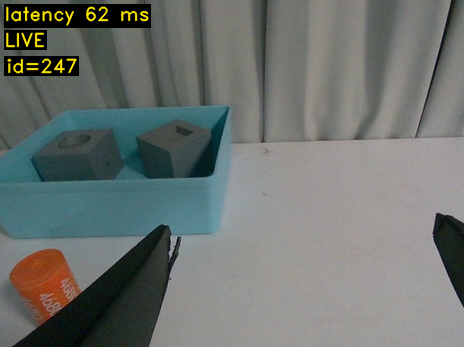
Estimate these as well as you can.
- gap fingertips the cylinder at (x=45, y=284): 32 cm
